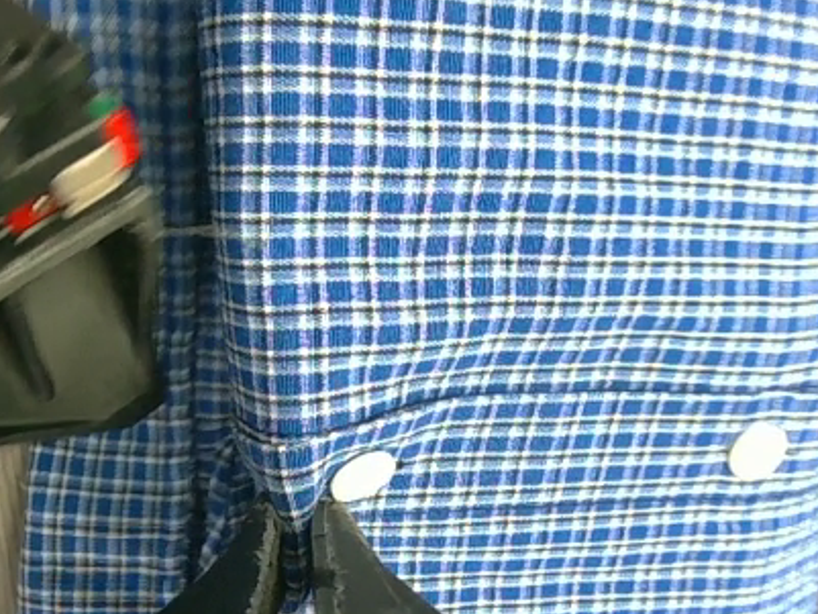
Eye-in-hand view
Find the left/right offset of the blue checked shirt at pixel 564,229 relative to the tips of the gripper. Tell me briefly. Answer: Just about 5.0 cm to the right.
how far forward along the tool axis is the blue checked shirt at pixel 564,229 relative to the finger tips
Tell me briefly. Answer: 4.3 cm forward.
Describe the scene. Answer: Blue and white checked fabric with dark lines fills most of the view, with white buttons along its lower part. Dark gripper tips at the bottom pinch a fold of the cloth. On the left is a blurry black object with red, white and green parts.
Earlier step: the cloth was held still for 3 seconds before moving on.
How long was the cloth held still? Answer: 3 seconds
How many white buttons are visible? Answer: Two
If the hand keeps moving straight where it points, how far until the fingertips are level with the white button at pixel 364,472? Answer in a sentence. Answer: The white button at pixel 364,472 is 1.0 cm ahead.
